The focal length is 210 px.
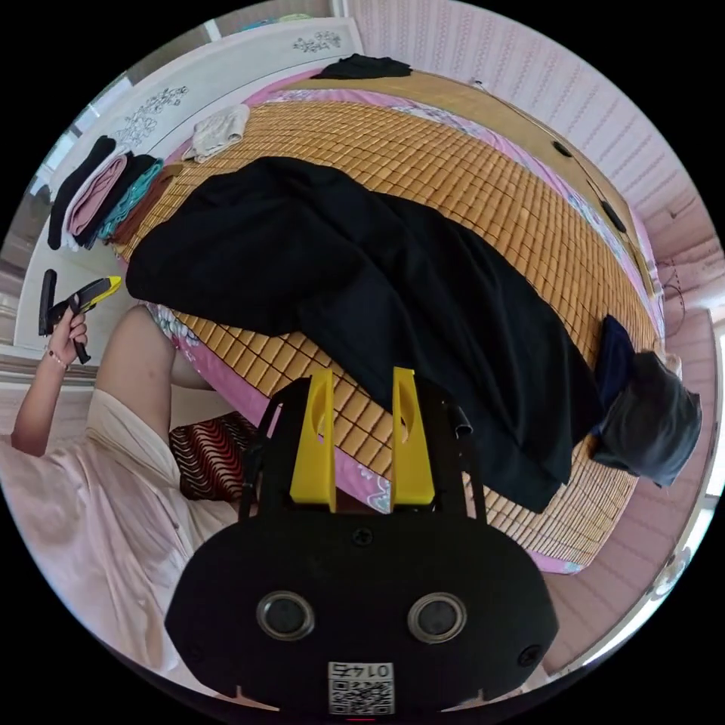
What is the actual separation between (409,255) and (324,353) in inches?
7.67

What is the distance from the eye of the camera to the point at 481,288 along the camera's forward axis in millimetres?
278

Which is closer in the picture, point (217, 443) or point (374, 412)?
point (374, 412)

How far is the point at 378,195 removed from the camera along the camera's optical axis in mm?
290

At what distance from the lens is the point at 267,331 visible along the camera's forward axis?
28.8 centimetres

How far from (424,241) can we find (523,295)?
194 mm

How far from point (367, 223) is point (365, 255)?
2.38 inches

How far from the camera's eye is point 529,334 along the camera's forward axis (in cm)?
28.0

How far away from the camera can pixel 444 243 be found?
290 mm

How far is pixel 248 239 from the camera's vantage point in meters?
0.278

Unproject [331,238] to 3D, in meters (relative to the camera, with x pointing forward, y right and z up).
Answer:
(0.282, -0.049, 0.200)

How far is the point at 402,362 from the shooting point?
27.2 cm

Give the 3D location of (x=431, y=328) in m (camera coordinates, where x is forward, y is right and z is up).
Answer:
(0.280, 0.095, 0.059)

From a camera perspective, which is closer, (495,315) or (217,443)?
(495,315)

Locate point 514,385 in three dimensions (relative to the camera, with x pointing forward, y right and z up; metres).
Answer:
(0.267, 0.225, -0.022)

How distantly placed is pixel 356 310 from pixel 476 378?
7.49 inches

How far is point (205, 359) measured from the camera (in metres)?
0.308

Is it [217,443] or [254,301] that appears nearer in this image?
[254,301]

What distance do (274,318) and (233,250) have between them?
150 millimetres

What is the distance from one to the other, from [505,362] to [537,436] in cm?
14.5

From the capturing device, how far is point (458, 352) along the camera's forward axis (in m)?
0.272
